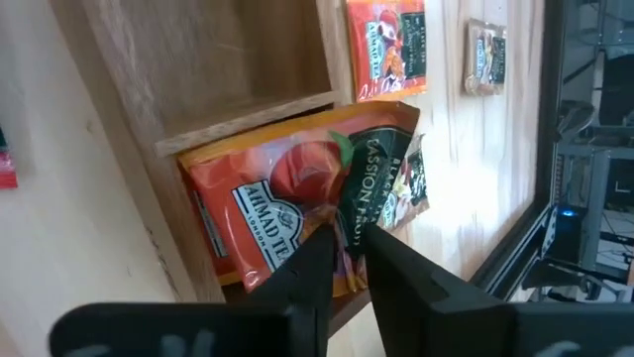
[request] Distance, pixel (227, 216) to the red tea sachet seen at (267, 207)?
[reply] 0.012 metres.
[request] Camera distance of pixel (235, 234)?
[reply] 0.095 metres.
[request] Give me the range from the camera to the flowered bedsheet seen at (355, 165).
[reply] No flowered bedsheet in this image.
